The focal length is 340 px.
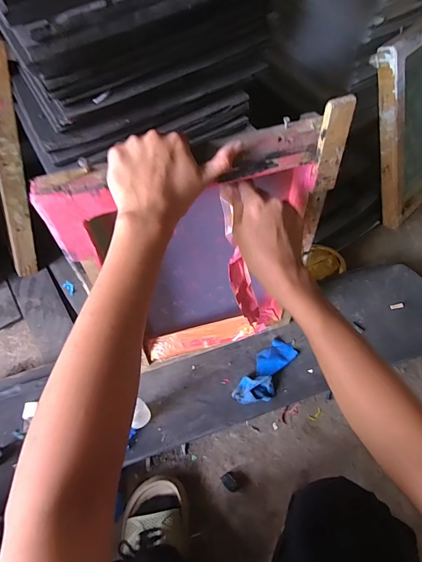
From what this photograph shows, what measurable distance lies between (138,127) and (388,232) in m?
0.680

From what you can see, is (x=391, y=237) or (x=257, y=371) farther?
(x=391, y=237)

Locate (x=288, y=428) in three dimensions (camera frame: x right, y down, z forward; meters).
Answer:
(0.147, 0.279, 0.638)

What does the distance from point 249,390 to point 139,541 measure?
0.896 ft

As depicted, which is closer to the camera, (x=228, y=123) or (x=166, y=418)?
(x=228, y=123)

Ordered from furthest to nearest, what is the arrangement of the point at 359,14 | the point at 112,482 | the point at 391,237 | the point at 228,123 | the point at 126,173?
the point at 391,237 → the point at 359,14 → the point at 228,123 → the point at 126,173 → the point at 112,482

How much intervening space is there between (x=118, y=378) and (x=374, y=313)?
23.02 inches

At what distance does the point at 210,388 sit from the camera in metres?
0.613

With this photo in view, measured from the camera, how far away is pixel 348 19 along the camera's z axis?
2.212 feet

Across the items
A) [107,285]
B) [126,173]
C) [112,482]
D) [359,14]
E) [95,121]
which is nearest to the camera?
[112,482]

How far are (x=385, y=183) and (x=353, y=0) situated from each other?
1.198 ft

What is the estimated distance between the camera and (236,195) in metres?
0.359

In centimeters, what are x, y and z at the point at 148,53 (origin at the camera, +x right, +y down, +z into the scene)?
(-7.1, -26.1, 39.4)

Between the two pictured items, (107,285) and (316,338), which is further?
(316,338)

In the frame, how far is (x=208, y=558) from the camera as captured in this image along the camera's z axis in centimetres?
55.4

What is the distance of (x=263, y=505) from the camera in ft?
1.933

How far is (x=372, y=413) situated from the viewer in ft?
1.003

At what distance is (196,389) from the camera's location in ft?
2.016

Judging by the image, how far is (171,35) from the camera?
390mm

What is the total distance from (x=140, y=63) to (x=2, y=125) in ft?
0.817

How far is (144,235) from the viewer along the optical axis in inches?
11.18

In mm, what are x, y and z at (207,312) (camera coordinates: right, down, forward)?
(-5, 54, 576)

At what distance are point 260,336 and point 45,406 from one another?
0.488 m
